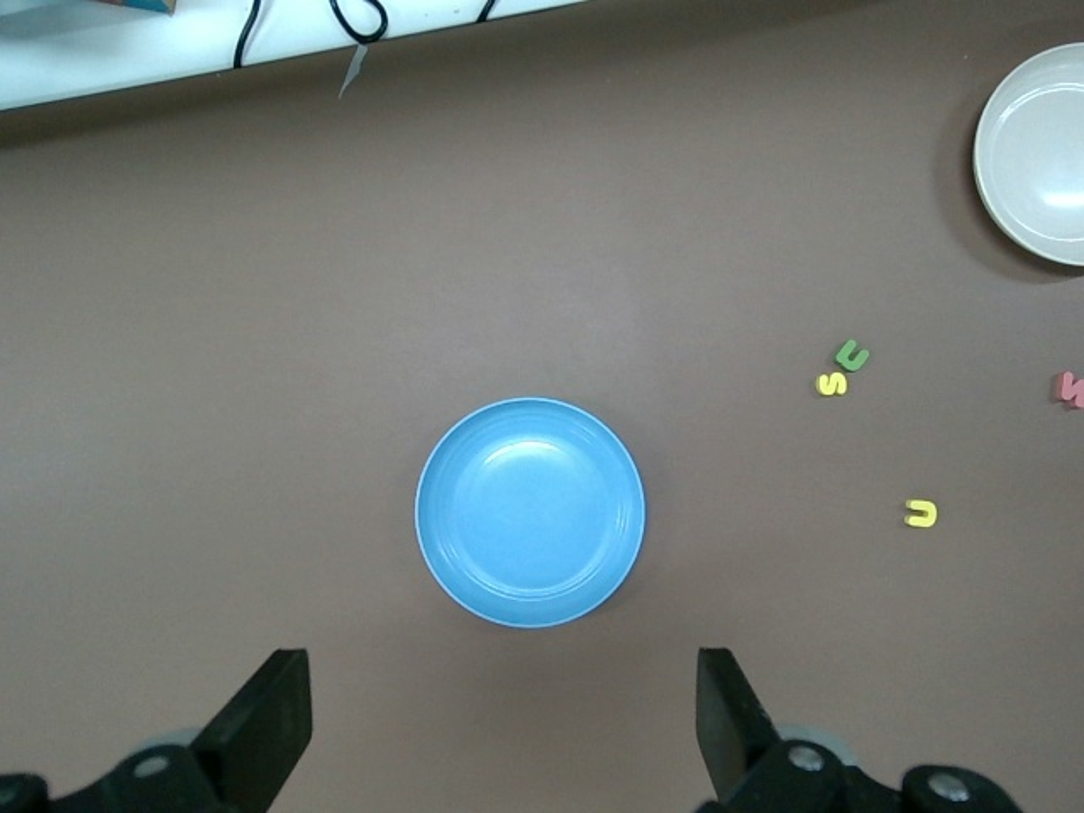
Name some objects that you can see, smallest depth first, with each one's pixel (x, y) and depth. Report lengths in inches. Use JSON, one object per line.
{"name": "yellow letter", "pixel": [925, 512], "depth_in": 22.9}
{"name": "blue plate", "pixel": [530, 512], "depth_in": 22.9}
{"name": "yellow letter", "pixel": [834, 383], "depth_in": 23.0}
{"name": "white plate", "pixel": [1028, 156], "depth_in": 23.1}

